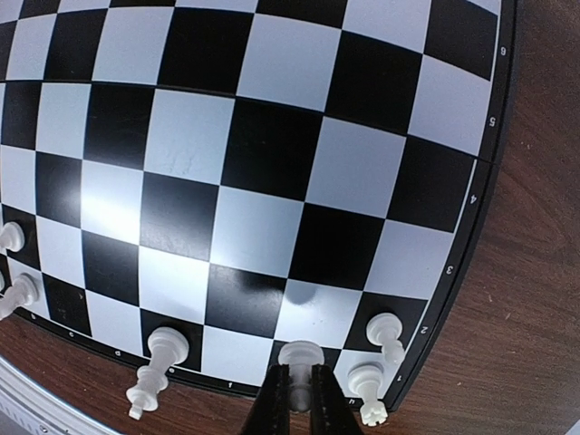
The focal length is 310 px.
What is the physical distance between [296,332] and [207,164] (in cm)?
7.9

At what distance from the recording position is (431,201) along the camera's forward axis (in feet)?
0.367

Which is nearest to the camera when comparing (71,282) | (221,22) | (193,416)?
(221,22)

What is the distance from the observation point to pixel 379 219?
0.373 feet

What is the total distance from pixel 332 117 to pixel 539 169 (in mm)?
116

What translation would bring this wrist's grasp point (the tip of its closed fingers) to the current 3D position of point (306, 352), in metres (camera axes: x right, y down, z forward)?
(0.002, -0.009, 0.003)

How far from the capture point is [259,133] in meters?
0.105

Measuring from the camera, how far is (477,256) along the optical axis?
0.446 feet

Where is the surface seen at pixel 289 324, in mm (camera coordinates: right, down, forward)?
(-2, 47, 126)

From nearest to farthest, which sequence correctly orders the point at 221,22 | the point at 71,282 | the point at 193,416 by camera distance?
the point at 221,22
the point at 71,282
the point at 193,416

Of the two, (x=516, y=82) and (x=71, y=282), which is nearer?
(x=516, y=82)

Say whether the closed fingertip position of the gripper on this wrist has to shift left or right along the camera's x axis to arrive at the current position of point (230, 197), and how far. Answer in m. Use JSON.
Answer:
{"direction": "left", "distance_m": 0.025}

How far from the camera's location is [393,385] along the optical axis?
5.47 inches

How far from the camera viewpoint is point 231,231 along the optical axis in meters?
0.115

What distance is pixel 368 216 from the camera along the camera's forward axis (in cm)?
11.3

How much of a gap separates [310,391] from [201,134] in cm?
9.4

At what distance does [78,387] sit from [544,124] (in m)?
0.345

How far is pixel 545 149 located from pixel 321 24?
0.128m

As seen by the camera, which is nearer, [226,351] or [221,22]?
[221,22]

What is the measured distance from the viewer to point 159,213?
11.3 centimetres

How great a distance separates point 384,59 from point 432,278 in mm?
90

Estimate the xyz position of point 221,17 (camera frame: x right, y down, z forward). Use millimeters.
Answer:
(-26, -71, 93)

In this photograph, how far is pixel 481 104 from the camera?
0.332ft

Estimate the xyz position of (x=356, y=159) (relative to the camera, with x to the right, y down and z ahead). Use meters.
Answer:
(0.022, -0.020, 0.108)

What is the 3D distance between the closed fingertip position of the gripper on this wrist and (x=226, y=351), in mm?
51

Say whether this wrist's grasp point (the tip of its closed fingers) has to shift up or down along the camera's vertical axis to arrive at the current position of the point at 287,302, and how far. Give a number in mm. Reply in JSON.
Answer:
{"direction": "up", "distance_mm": 19}
